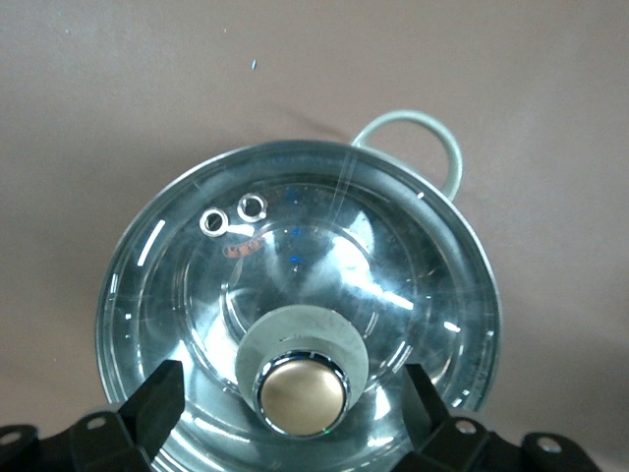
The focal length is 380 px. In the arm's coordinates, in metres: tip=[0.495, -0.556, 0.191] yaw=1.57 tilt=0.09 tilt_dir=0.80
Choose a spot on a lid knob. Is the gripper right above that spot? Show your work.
Lid knob: at (302, 393)
Going straight down, the gripper lands at: (293, 384)
Gap right in the image ≈ 0.004 m
Gap up in the image ≈ -0.004 m
Image right, in the arm's axes = (cos(yaw), sin(yaw)) = (cos(1.57), sin(1.57)) = (0.001, 1.000)
Image up, in the arm's axes = (-sin(yaw), cos(yaw)) = (-1.000, 0.001)
Move = gap right * image right + gap up * image up = 0.004 * (0.001, 1.000) + (-0.004) * (-1.000, 0.001) = (0.004, 0.004) m
New position = tip + move = (0.495, -0.556) + (0.004, 0.004) = (0.499, -0.552) m
Length of the move = sqrt(0.004^2 + 0.004^2) = 0.006 m
Lined up (within 0.02 m)? 0.006 < 0.02, so yes
